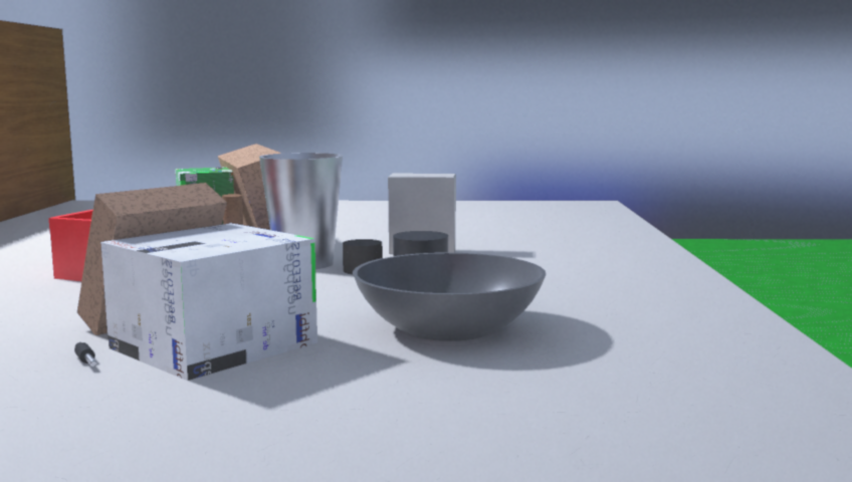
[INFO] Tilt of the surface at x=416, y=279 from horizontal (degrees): 56
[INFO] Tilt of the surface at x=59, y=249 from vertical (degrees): 0
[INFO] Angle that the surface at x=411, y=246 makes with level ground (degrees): 90
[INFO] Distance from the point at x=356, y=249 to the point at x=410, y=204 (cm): 11.2
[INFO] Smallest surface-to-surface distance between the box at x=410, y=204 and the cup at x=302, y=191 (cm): 5.8
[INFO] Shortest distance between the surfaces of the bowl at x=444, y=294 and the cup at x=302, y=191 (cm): 16.4
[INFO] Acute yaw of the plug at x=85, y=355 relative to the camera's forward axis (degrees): 33
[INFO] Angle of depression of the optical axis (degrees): 10
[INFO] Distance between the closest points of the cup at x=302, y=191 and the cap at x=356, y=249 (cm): 1.8
